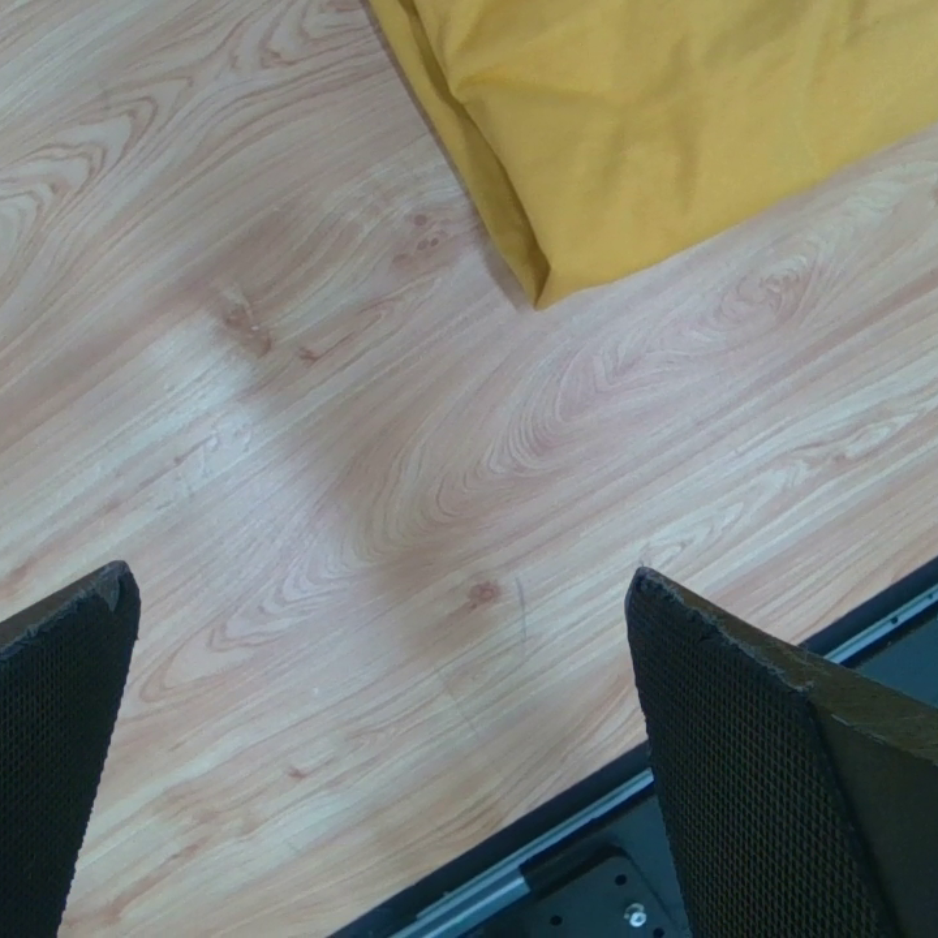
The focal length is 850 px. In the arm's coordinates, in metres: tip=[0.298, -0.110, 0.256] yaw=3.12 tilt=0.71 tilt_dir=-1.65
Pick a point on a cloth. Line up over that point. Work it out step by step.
Cloth: at (635, 115)
Spot straight below the gripper: (355, 430)
Error right in the image ≈ 0.114 m
Error up in the image ≈ 0.136 m
Image right, in the arm's axes = (cos(yaw), sin(yaw)) = (cos(3.12), sin(3.12)) = (-1.000, 0.022)
Image up, in the arm's axes = (-sin(yaw), cos(yaw)) = (-0.022, -1.000)
Move = error right · image right + error up · image up = 0.114 · (-1.000, 0.022) + 0.136 · (-0.022, -1.000) = (-0.117, -0.133) m
Goal = tip + move = (0.298, -0.110) + (-0.117, -0.133) = (0.181, -0.243) m
Distance to move = √((-0.117)² + (-0.133)²) = 0.177 m
Lined up before the move (within 0.02 m)? 0.177 ≥ 0.02, so no
